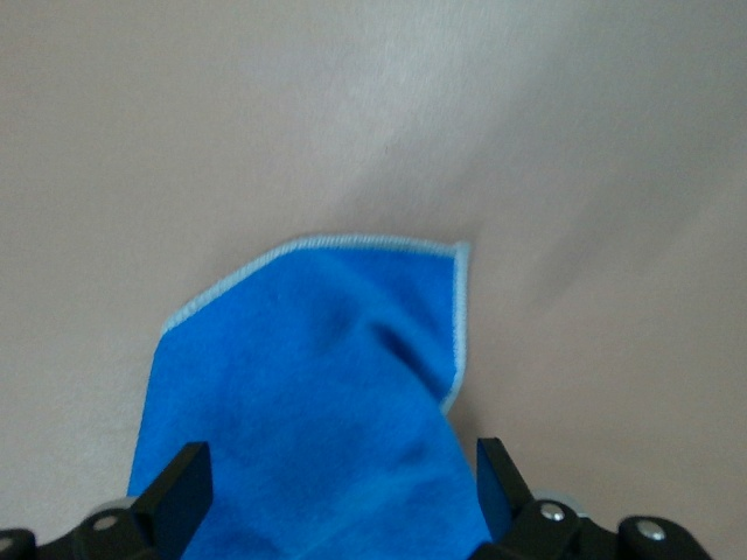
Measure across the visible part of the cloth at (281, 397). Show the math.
True span ≈ 15.1 cm
Edges: (146, 397), (454, 397)
Span in the image = 454 − 146 = 308 px
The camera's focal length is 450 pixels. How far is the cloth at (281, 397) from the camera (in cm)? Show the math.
Depth = focal length × true span / span in the image = 450 × 15.1 / 308 = 22.1 cm
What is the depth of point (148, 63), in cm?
19.9
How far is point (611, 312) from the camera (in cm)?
22.3
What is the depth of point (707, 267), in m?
0.220
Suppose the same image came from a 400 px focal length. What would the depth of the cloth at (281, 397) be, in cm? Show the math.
Depth = focal length × true span / span in the image = 400 × 15.1 / 308 = 19.6 cm
